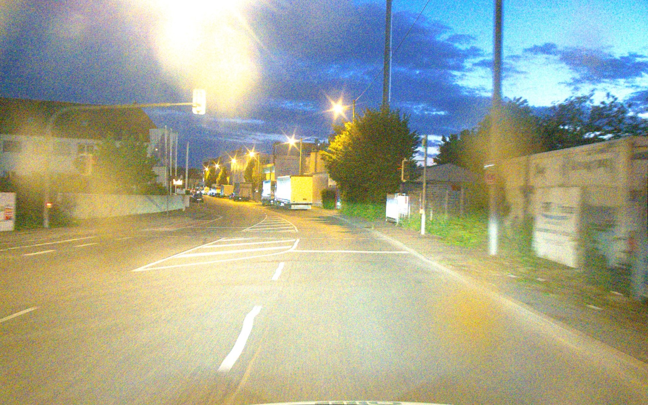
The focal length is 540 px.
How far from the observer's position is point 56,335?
6.20m

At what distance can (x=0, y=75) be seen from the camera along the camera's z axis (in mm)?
24623

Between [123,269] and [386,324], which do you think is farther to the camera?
[123,269]

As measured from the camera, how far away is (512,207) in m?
16.3

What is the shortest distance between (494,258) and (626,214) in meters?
4.51

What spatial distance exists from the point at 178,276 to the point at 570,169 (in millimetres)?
9141

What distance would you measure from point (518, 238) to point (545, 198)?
1.21 meters

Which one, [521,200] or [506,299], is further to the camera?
[521,200]

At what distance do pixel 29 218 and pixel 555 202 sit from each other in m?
20.9

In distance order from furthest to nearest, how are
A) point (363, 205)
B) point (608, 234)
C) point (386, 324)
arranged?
point (363, 205), point (608, 234), point (386, 324)

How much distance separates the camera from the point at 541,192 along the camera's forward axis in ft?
47.0

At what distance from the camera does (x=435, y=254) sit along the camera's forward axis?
614 inches

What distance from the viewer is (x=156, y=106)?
78.8 feet

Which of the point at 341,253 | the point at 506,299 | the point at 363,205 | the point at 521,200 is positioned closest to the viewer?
the point at 506,299

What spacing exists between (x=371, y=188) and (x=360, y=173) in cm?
141

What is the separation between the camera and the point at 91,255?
1505 centimetres

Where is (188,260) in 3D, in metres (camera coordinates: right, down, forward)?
(-3.70, 1.53, 14.29)

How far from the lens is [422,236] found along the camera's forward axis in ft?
76.9

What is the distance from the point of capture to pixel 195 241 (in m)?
21.4

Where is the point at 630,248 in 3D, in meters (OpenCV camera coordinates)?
(5.07, 0.79, 9.15)

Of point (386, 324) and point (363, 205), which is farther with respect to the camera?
point (363, 205)

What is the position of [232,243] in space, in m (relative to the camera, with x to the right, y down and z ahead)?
(-3.67, 1.59, 20.57)

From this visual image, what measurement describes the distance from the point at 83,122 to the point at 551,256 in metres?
65.0
